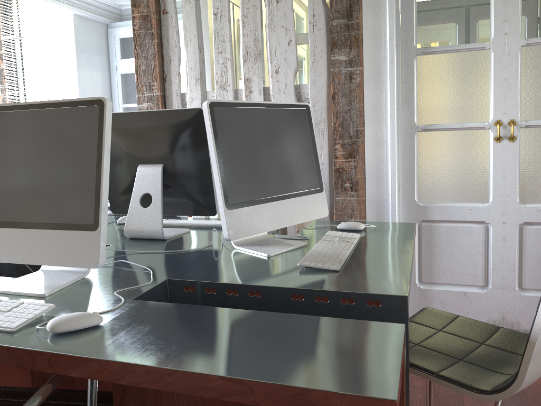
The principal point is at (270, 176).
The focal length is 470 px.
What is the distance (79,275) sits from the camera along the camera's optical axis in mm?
1296

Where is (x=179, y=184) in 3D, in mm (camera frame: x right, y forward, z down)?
(-348, 1785, 28)

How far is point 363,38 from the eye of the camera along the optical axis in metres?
2.56

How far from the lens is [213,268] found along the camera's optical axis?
1340mm

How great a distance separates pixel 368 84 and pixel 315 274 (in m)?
1.59

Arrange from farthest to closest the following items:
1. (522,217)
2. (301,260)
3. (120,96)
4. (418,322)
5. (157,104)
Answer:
(120,96), (157,104), (522,217), (418,322), (301,260)

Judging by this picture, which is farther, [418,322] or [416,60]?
[416,60]

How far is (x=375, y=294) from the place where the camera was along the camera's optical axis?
3.57 feet

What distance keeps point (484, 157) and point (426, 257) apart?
2.06 feet

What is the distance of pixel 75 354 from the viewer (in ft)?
2.73

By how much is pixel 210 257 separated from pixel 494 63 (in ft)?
6.04

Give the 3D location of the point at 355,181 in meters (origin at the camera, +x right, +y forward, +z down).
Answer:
(0.48, 2.65, 0.02)

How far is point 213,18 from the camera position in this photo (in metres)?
2.87

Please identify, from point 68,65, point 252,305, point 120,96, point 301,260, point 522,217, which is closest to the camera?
point 252,305

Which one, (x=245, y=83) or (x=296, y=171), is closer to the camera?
(x=296, y=171)

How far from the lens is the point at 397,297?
42.3 inches

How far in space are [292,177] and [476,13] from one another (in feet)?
5.12

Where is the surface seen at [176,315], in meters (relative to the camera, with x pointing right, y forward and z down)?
(-0.20, 1.00, 0.30)

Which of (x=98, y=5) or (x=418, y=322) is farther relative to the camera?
(x=98, y=5)

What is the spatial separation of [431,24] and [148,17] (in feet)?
5.62

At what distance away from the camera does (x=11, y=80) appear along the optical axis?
11.3 ft

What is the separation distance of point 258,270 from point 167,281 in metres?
0.25

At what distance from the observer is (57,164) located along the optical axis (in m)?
1.17
